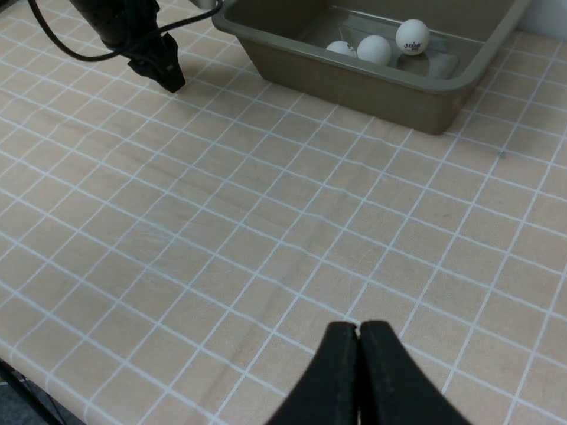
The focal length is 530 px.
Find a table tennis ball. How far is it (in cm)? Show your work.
Pixel: (411, 37)
Endpoints: (396, 37), (429, 37)
Size in the image = 429 − 396 = 33 px
Physical size ≈ 3.9 cm
Depth = focal length × physical size ÷ size in the image = 530 × 3.9 ÷ 33 = 62.6 cm
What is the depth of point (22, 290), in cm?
50.1
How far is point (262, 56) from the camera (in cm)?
60.1
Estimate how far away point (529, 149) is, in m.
0.54
